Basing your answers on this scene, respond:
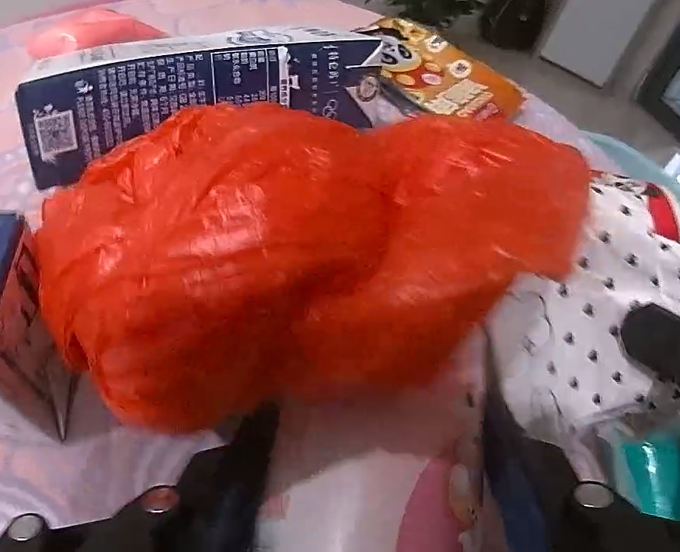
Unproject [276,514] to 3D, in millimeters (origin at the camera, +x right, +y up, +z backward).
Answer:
(-13, -47, -86)

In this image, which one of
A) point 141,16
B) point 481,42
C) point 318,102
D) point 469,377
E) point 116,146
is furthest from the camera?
point 481,42

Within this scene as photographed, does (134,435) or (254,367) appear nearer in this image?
(254,367)

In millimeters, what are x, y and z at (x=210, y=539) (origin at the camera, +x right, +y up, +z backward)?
(-23, -44, -70)

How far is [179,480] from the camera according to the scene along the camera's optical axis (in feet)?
0.269

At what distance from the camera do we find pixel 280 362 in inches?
3.51

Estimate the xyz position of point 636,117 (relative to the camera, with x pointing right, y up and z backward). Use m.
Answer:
(1.755, 0.974, -2.363)

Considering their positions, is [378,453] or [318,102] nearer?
[378,453]

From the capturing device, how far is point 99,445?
0.115 m

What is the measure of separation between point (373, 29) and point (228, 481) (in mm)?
271

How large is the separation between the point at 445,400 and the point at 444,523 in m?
0.027

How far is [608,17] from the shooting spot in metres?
2.037

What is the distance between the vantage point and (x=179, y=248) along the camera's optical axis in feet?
0.256

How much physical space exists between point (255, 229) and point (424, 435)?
5.3cm

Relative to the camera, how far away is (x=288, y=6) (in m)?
0.278

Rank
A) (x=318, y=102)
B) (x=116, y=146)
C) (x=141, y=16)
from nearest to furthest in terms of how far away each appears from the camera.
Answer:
(x=116, y=146) < (x=318, y=102) < (x=141, y=16)

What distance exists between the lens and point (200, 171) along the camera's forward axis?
8.7 centimetres

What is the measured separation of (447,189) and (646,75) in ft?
10.738

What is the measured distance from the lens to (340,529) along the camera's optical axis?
80 mm

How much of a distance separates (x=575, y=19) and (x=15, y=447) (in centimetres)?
283.7

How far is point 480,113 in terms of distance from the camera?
23.6 centimetres

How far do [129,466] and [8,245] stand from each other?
0.216 feet

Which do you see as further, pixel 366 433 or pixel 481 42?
pixel 481 42
